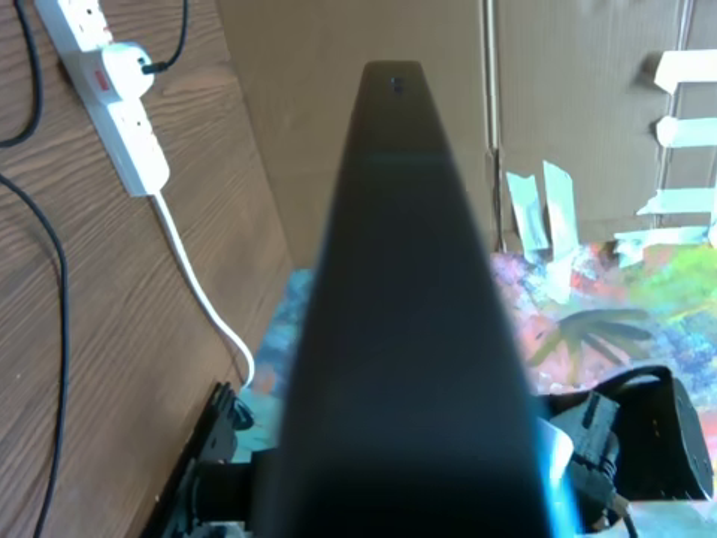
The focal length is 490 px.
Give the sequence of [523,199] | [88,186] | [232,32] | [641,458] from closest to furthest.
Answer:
1. [641,458]
2. [88,186]
3. [232,32]
4. [523,199]

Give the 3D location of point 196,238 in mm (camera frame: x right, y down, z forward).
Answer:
(-221, -42, 687)

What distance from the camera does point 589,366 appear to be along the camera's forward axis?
1.08 meters

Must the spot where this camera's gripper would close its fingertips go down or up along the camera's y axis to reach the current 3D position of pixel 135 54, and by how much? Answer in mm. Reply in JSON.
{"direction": "up", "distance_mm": 244}

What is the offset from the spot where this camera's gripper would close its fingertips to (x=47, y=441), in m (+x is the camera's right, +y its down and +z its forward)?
(-0.264, 0.110, 0.326)

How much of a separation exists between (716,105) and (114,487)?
1.01m

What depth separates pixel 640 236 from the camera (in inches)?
35.47

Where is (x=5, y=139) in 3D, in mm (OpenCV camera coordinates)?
(-285, -105, 414)

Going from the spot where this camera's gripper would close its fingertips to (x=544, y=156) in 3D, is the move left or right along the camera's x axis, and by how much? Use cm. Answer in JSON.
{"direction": "right", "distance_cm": 32.9}

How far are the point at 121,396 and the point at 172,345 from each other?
0.10m

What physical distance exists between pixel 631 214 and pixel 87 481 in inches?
36.24

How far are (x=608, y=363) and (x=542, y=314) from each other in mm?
217

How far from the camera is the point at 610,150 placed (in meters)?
0.82

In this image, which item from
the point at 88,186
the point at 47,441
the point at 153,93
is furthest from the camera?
the point at 153,93

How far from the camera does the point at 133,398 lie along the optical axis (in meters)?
0.53

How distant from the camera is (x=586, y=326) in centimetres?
102.5

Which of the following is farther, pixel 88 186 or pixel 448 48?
pixel 448 48

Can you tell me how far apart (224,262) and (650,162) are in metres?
0.75

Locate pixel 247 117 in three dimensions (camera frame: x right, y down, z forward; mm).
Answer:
(-201, -277, 904)

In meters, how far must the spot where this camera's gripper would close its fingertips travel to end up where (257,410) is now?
0.73

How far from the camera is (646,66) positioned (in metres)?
0.75

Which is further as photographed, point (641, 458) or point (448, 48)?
point (448, 48)

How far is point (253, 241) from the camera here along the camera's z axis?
0.87 m

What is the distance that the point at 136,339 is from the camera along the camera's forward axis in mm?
544

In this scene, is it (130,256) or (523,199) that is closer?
(130,256)

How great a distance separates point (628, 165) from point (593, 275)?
236 millimetres

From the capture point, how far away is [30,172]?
1.424ft
